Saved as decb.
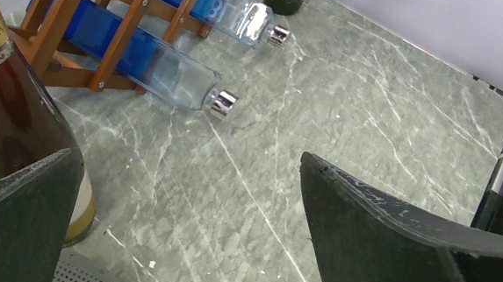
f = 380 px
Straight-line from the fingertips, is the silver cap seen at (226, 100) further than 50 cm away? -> Nope
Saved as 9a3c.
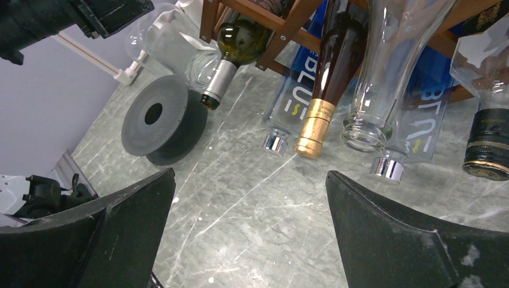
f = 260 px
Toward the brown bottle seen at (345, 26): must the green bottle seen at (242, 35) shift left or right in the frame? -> right
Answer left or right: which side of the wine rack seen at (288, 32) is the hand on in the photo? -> left
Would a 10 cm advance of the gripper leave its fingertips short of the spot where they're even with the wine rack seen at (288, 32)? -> Yep
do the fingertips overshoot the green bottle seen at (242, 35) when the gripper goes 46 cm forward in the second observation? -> Yep
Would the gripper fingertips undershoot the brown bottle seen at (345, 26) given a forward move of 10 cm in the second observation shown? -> Yep
